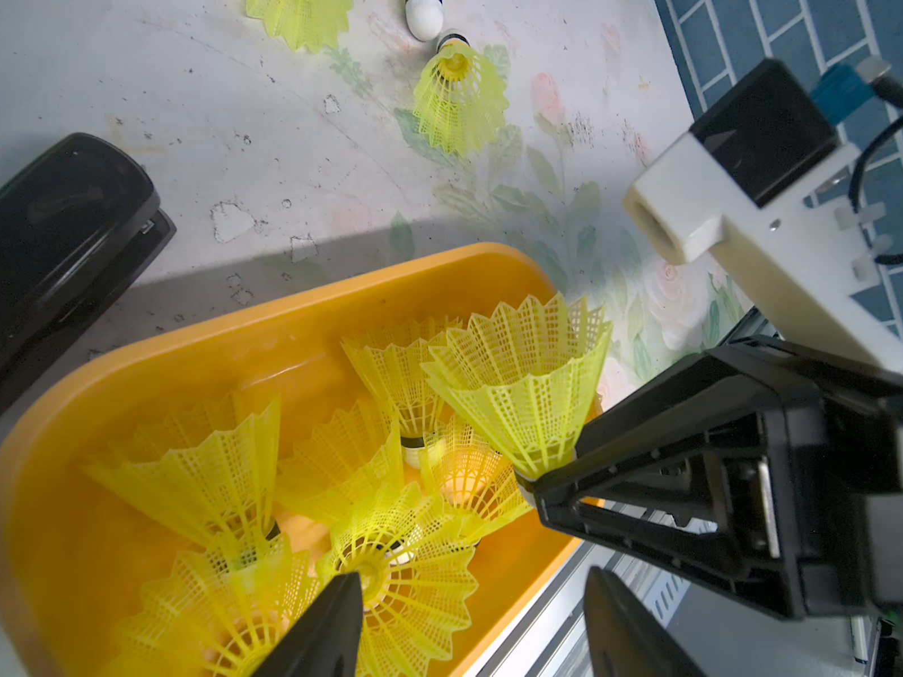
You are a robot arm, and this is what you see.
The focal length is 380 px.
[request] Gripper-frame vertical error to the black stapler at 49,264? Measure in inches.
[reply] The gripper should go 2.3 in up.
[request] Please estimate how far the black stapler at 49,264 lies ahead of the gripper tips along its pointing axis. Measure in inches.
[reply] About 2.7 in, forward only.
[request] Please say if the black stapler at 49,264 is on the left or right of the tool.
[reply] Hmm, left.
